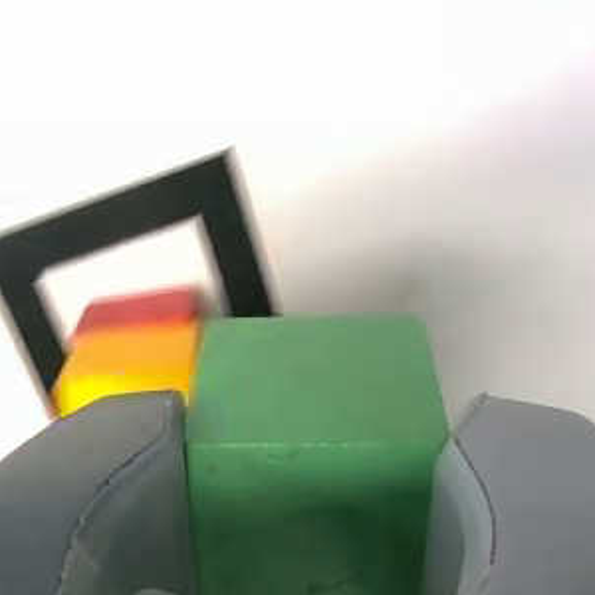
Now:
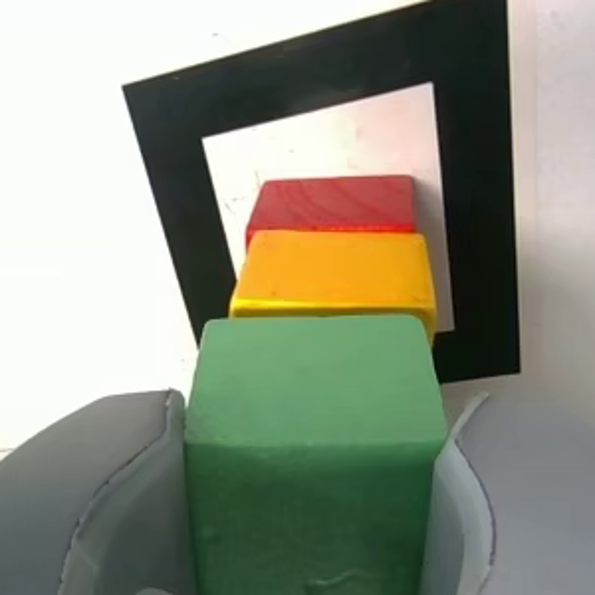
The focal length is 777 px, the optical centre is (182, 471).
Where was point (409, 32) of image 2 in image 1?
[177, 179]
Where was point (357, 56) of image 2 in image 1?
[144, 199]
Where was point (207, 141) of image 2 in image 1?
[45, 271]
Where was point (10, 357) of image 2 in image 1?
out of view
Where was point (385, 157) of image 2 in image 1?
[180, 267]
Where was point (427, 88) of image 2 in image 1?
[198, 215]
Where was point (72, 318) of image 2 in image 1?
out of view
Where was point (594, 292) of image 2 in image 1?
hidden
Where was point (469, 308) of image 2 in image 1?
hidden
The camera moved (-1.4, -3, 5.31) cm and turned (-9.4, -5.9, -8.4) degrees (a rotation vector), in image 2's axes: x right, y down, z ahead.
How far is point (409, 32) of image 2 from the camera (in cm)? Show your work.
Same point in image 1: (177, 179)
Lens distortion: small
Corrected for the turn = (177, 179) rotated by (9.4, 5.9, 8.4) degrees = (317, 29)
Parallax in x = 317 − 409 = -92 px
Pixels from centre = 317 − 182 = 135 px
Depth = (focal length × move right − pixels from centre × move ahead) ÷ parallax = (777 × (-1.4) − 135 × 5.31) ÷ (-92) = (-1087.8 − 716.85) ÷ (-92) = -1804.65 ÷ (-92) = 19.6 cm
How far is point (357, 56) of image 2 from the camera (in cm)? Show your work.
Same point in image 1: (144, 199)
Lens distortion: small
Corrected for the turn = (144, 199) rotated by (9.4, 5.9, 8.4) degrees = (277, 48)
Parallax in x = 277 − 357 = -80 px
Pixels from centre = 277 − 182 = 95 px
Depth = (focal length × move right − pixels from centre × move ahead) ÷ parallax = (777 × (-1.4) − 95 × 5.31) ÷ (-80) = (-1087.8 − 504.45) ÷ (-80) = -1592.25 ÷ (-80) = 19.9 cm
